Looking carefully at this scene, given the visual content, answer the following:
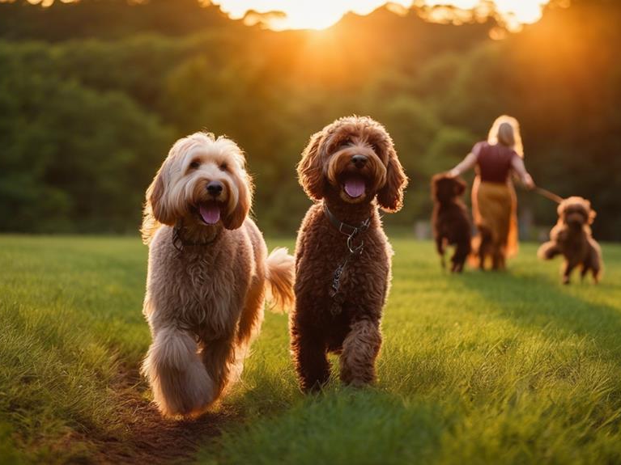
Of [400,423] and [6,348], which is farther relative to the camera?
[6,348]

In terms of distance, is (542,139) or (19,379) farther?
(542,139)

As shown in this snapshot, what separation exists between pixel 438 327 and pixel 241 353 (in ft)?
7.77

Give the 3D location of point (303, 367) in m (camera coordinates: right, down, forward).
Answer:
(-0.05, 1.00, 5.27)

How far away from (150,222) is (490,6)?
5430 centimetres

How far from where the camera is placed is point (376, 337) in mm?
4970

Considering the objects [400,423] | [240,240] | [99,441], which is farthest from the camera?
[240,240]

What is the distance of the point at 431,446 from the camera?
360 cm

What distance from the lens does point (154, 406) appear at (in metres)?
5.73

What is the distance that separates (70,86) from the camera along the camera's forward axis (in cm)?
4425

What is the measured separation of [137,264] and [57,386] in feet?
35.9

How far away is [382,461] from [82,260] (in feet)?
40.3

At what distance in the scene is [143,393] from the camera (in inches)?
238

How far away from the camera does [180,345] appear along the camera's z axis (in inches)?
198

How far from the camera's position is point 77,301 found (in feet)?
27.4

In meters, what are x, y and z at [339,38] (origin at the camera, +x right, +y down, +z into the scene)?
(2.30, -15.32, 55.97)

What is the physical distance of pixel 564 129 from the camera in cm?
3887

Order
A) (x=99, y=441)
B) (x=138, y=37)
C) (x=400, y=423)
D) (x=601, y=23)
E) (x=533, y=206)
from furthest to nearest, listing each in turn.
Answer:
(x=138, y=37) > (x=533, y=206) > (x=601, y=23) > (x=99, y=441) > (x=400, y=423)

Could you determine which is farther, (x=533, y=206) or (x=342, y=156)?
(x=533, y=206)

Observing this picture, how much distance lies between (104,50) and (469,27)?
92.3 ft

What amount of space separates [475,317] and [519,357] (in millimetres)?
2274

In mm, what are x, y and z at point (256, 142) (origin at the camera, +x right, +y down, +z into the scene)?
(-3515, -5831, 46158)

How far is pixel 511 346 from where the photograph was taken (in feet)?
20.6
